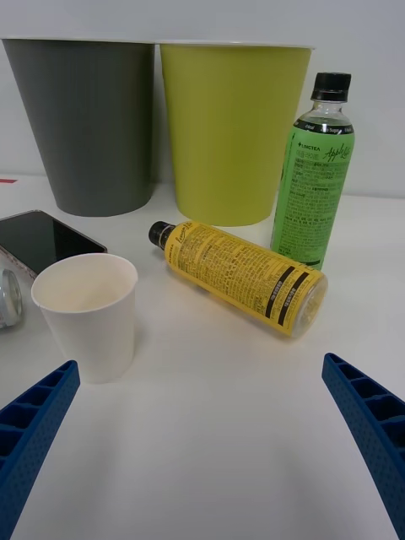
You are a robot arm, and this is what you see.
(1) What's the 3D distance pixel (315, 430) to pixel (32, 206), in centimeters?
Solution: 51.7
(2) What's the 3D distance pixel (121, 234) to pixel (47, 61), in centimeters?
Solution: 21.9
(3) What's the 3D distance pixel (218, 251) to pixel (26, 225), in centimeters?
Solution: 25.3
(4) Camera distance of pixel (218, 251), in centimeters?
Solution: 31.7
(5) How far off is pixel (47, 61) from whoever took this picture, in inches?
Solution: 14.6
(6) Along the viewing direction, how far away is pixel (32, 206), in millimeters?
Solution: 537
